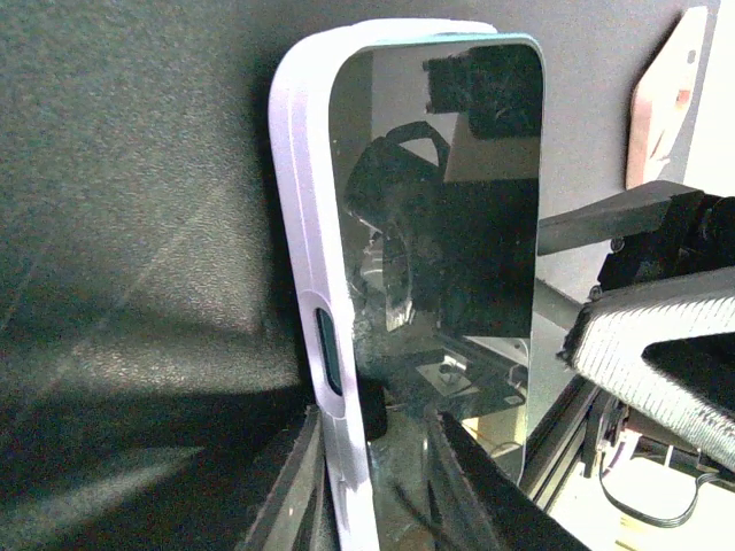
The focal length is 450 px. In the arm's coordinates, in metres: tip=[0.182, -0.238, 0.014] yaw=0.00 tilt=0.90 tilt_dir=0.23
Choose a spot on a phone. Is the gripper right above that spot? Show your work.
Phone: at (407, 119)
Where the gripper would land: (371, 435)
Error right in the picture ≈ 0.004 m
Error up in the picture ≈ 0.063 m
Picture right, in the arm's axes = (cos(yaw), sin(yaw)) = (cos(0.00), sin(0.00)) = (1.000, 0.000)
Picture up, in the arm's axes = (-sin(yaw), cos(yaw)) = (0.000, 1.000)
Move = error right × picture right + error up × picture up = 0.004 × (1.000, 0.000) + 0.063 × (0.000, 1.000) = (0.004, 0.063) m
Target = tip + move = (0.182, -0.238) + (0.004, 0.063) = (0.186, -0.175) m
Length of the move = √(0.004² + 0.063²) = 0.063 m
Lined up (within 0.02 m)? 0.063 ≥ 0.02, so no
